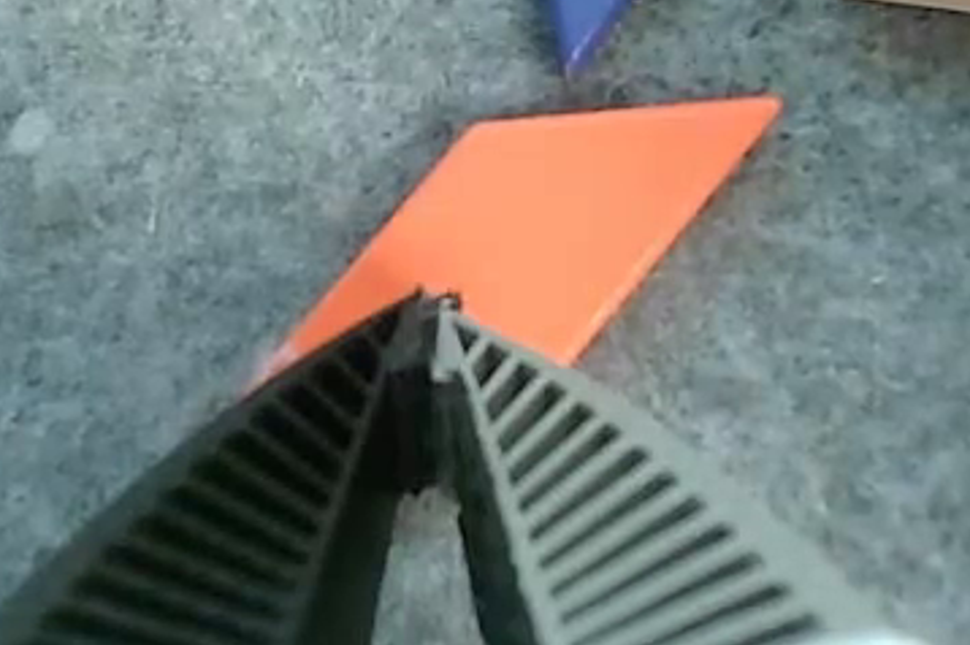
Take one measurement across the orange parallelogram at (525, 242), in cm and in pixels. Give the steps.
Physical size ≈ 2.5 cm
Edge pixels: (433, 164), (611, 315)
Size in pixels = √((611 - 433)² + (315 - 164)²) = 233 px
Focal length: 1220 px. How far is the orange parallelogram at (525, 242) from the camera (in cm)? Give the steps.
Depth = focal length · physical size / size in pixels = 1220 · 2.5 / 233 = 13.1 cm
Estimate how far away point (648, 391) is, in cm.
13.6
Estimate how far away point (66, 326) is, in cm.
14.4
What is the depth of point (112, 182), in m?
0.147
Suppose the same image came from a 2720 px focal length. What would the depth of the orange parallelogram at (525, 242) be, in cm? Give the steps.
Depth = focal length · physical size / size in pixels = 2720 · 2.5 / 233 = 29.2 cm
